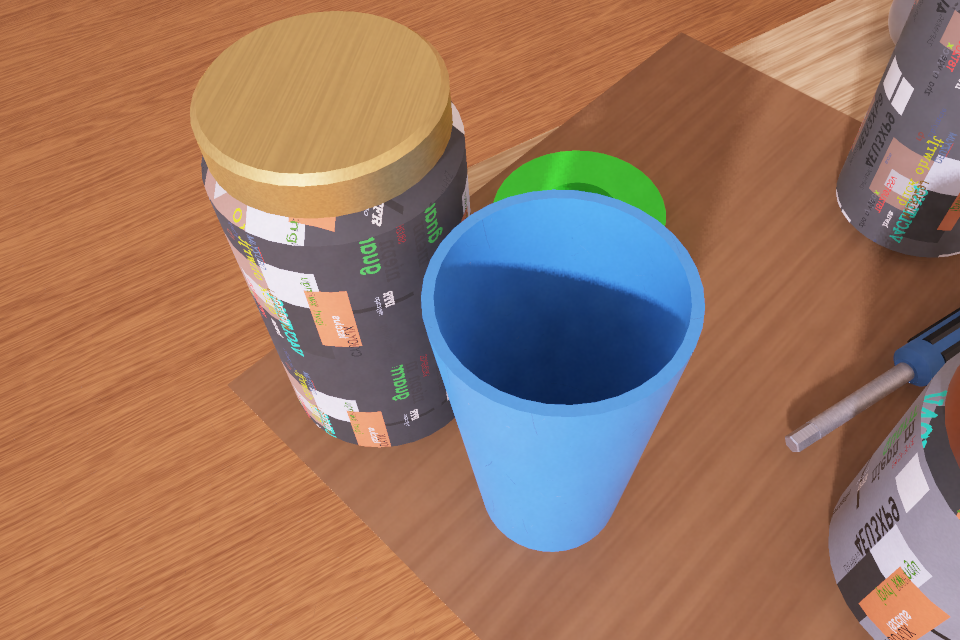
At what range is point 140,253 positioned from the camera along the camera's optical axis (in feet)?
4.799

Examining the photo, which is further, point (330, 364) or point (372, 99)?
point (330, 364)

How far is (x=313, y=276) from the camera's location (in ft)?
0.704

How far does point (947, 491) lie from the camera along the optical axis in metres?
0.196

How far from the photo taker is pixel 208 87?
21.0 cm

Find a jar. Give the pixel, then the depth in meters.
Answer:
(339,208), 0.198 meters

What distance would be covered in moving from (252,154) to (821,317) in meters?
0.230

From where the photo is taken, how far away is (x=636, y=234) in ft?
0.701

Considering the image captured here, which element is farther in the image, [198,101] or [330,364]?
[330,364]

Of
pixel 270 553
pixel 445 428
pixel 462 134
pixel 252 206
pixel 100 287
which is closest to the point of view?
pixel 252 206

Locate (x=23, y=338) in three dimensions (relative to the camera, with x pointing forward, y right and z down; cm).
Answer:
(136.8, -74.9, 3.0)

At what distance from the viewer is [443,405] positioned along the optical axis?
287 mm

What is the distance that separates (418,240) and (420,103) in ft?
0.114

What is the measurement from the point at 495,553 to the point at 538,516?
0.133ft

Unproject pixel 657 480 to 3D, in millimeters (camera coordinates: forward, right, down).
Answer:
(289, 62, 56)

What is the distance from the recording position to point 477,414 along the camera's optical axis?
196mm

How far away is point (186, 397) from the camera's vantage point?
129.0 cm

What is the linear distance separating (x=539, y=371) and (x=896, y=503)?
0.109 m
